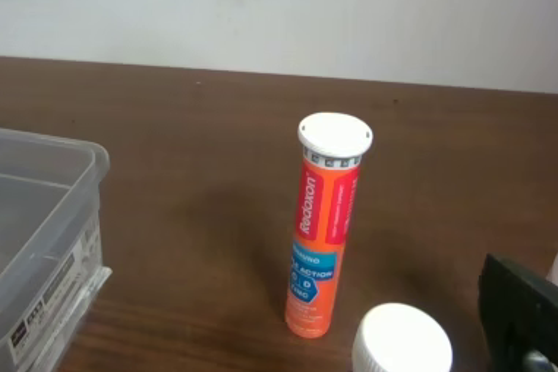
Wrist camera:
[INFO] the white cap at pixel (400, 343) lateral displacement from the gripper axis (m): right by 0.06
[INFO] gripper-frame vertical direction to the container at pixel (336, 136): down
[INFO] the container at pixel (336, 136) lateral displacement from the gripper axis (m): right by 0.06
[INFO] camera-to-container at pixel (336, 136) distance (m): 0.22
